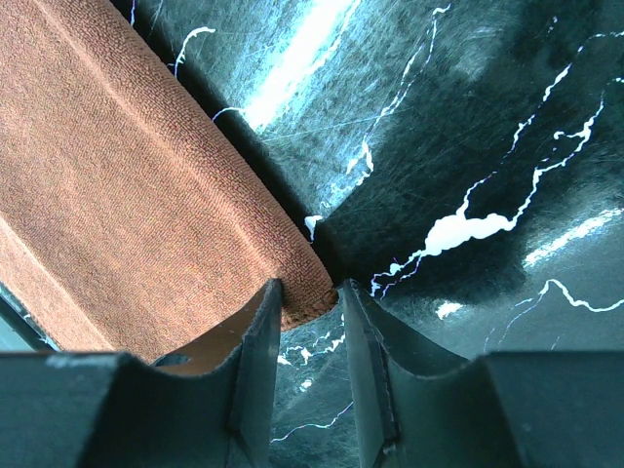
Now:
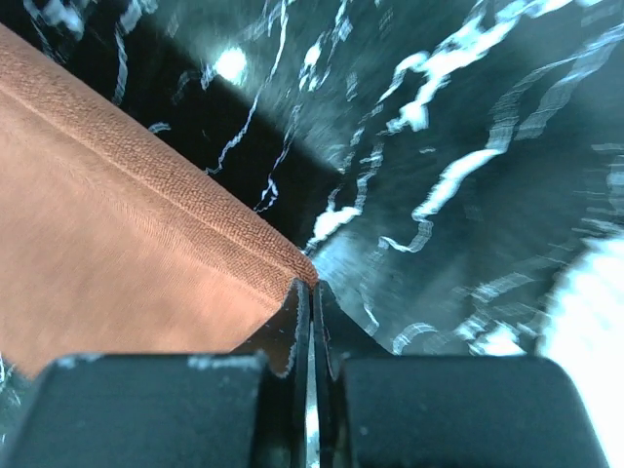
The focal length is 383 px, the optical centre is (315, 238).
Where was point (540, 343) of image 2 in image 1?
out of view
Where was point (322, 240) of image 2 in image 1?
[436, 257]
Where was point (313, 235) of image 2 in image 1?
[422, 246]
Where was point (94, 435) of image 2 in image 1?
on the gripper
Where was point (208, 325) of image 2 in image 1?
hidden
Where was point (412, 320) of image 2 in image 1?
hidden
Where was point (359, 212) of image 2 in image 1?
[518, 227]
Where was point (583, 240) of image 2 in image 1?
out of view
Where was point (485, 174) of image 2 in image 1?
out of view
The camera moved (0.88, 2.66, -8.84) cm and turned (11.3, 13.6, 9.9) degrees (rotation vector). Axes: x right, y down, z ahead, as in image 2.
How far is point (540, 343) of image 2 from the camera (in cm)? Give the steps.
Same point in image 1: out of view, so can't triangulate
Estimated depth ~ 21.8 cm
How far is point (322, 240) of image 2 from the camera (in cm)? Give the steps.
Same point in image 1: (436, 257)
Lens distortion: small
Without the rotation = (436, 257) rotated by (-11.3, -13.6, -9.9) degrees = (351, 319)
Shift in y = 319 - 240 = 79 px
Pixels from centre = 319 - 238 = 81 px
Depth = (focal length * move down - pixels from centre * move ahead) / shift = (383 * 2.66 - 81 * (-8.84)) / 79 = (1018.78 - (-716.04)) / 79 = 1734.82 / 79 = 22.0 cm
